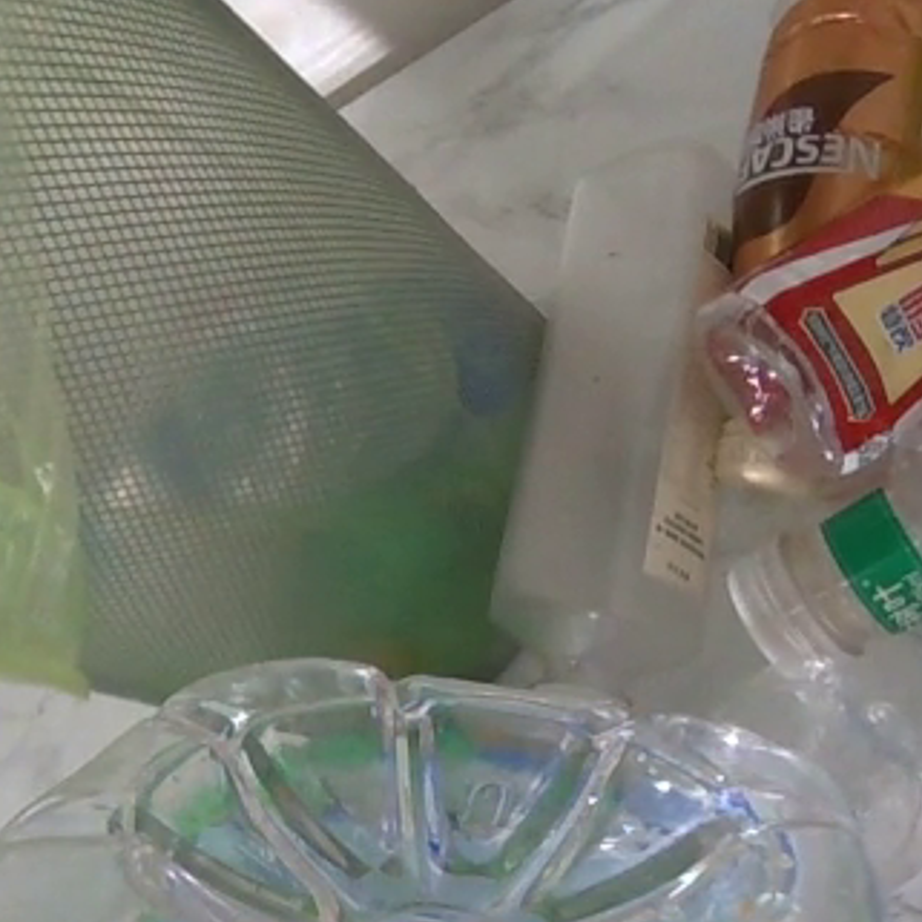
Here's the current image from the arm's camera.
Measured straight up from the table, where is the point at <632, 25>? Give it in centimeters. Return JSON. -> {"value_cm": 0.0}
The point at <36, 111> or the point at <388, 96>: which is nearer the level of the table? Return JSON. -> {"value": "point at <388, 96>"}
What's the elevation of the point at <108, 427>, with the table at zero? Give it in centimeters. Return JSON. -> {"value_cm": 19.9}
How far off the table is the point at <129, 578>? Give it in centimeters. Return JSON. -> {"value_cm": 16.6}
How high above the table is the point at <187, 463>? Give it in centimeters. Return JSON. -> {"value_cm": 17.2}
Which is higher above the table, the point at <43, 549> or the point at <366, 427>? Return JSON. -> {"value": "point at <43, 549>"}
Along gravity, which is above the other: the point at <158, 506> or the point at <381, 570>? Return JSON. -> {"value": "point at <158, 506>"}
